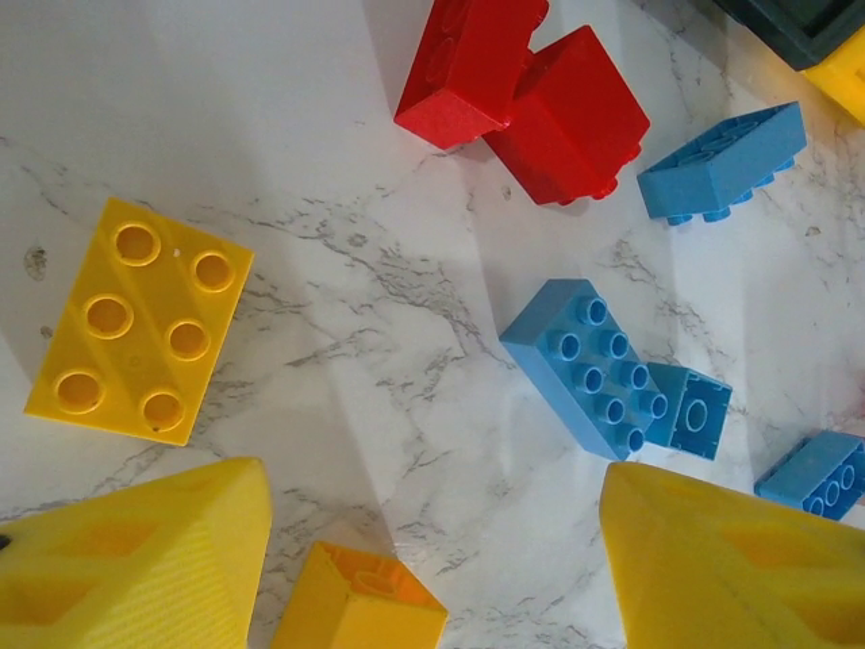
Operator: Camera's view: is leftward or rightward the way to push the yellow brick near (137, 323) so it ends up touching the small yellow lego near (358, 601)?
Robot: rightward
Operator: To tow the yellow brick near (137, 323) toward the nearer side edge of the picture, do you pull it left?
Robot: yes
